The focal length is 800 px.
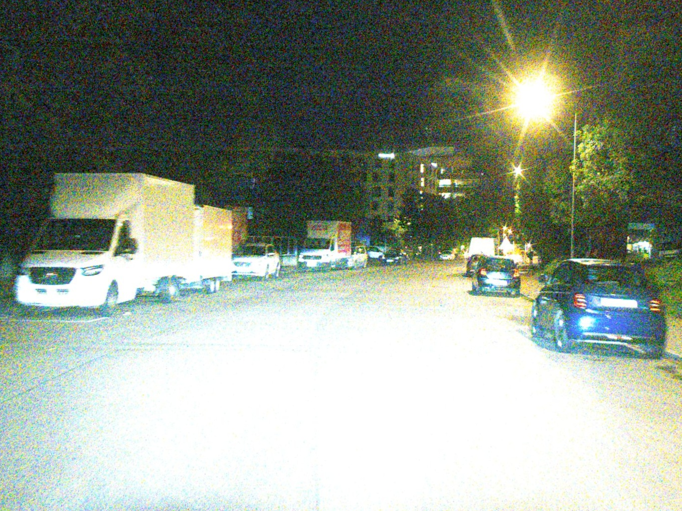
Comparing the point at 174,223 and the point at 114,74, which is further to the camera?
the point at 114,74

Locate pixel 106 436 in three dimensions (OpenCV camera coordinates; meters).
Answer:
(-1.92, 1.42, 6.61)

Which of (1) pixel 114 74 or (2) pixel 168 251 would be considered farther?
(1) pixel 114 74

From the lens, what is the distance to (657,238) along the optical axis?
74214 mm

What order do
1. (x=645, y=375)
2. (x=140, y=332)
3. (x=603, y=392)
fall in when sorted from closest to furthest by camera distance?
(x=603, y=392)
(x=645, y=375)
(x=140, y=332)

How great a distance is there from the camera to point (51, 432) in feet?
21.5

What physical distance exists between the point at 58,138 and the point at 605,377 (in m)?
16.9

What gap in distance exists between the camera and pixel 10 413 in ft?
24.6

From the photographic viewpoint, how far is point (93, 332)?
1458 centimetres

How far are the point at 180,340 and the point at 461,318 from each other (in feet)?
27.2

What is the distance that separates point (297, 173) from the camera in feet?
197

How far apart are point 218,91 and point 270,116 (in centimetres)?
337

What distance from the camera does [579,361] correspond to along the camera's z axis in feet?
40.3

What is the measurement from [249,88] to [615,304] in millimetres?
26074

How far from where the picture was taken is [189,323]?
16.6 meters

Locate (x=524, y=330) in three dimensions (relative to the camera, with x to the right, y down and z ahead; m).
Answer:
(3.86, 1.50, 17.01)

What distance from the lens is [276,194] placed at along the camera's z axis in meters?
60.1

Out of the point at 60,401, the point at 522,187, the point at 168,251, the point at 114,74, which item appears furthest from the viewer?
the point at 522,187

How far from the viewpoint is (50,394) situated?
833cm

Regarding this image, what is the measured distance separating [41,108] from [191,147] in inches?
442

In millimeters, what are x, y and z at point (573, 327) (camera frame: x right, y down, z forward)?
(3739, 1103, 12975)

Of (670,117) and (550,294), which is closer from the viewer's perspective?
(550,294)

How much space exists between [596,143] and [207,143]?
1736cm
